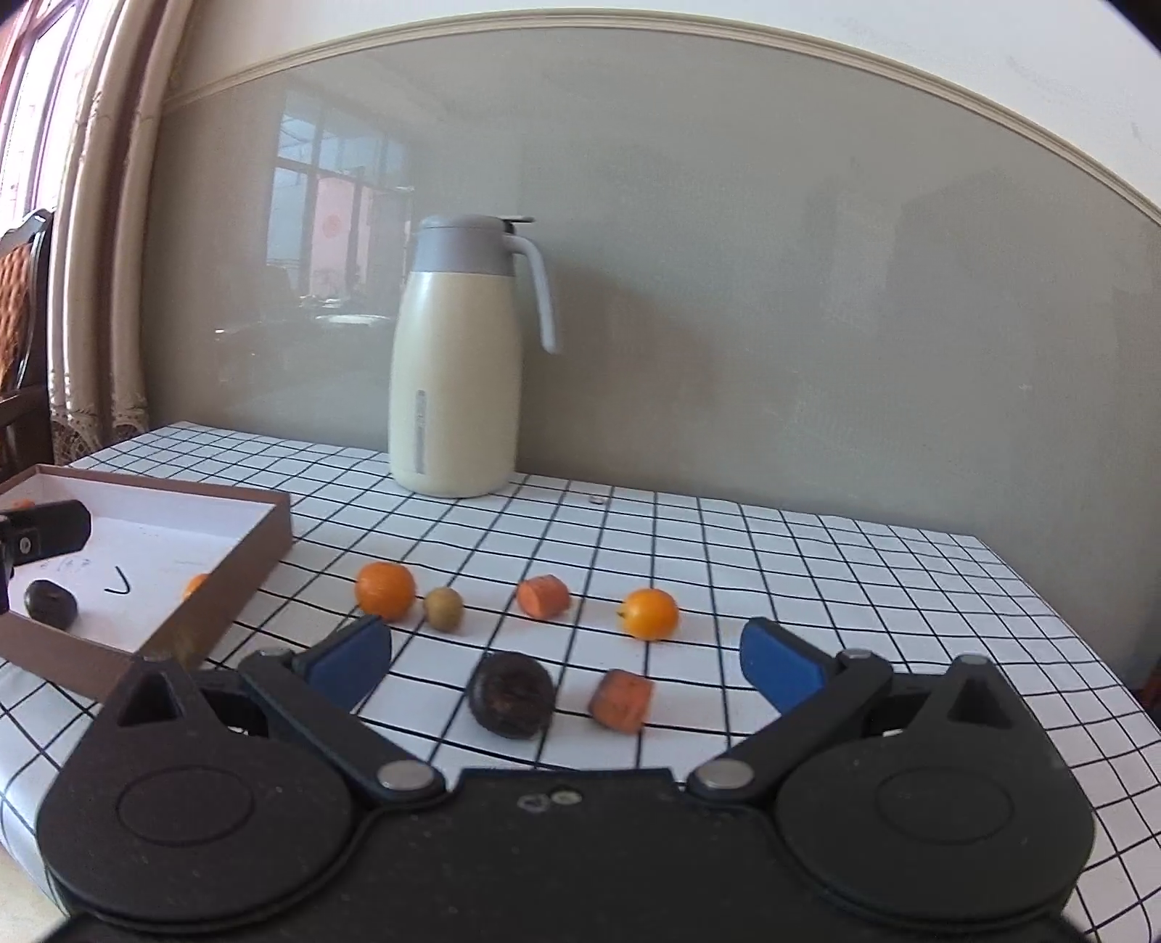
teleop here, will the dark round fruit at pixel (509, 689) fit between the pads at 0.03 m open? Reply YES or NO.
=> NO
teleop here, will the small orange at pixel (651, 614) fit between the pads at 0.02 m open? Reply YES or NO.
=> NO
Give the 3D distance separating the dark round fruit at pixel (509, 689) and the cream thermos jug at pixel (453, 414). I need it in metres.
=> Best guess: 0.304 m.
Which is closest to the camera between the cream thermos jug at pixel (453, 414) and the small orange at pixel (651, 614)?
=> The small orange.
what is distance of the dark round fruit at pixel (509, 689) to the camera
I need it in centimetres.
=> Roughly 24.1 cm from the viewpoint.
